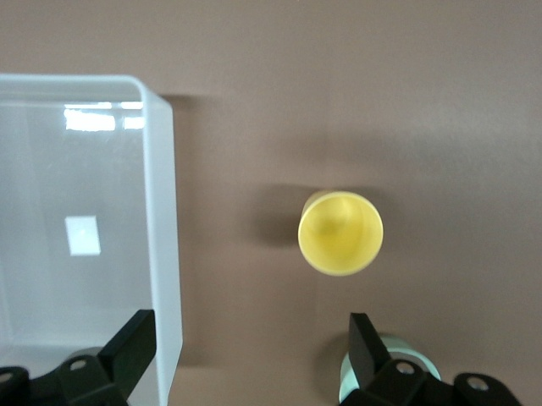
[INFO] claw alignment to the small white label near (81,227): 8.4 inches to the left, 0.7 inches up.
[INFO] claw alignment to the yellow cup near (341,230): 3.5 inches to the right, 0.6 inches up.
[INFO] the small white label near (81,227) forward distance from tips along the approach axis: 8.5 inches.
